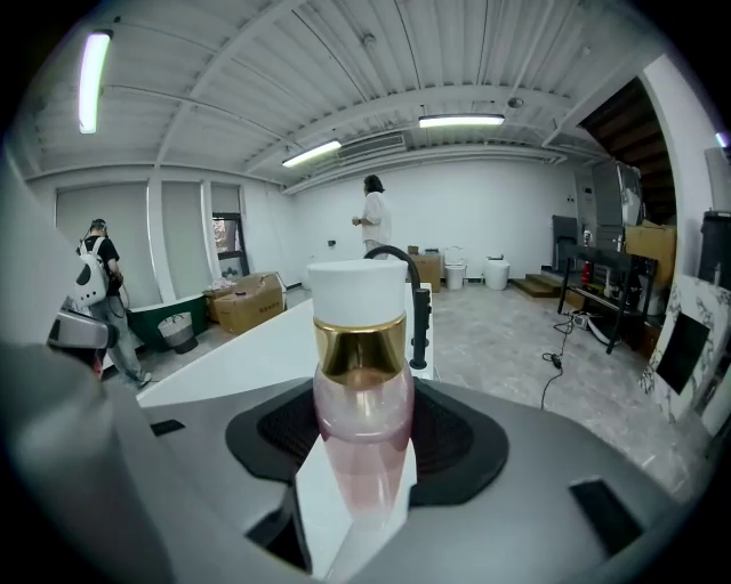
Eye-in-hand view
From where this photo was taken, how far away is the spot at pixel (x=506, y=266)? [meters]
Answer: 2.42 m
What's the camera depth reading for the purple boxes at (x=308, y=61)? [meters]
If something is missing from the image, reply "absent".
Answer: absent
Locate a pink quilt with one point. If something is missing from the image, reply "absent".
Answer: absent
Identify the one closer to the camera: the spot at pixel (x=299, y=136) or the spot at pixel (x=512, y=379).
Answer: the spot at pixel (x=512, y=379)
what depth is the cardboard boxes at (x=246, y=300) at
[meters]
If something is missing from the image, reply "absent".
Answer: 1.81 m
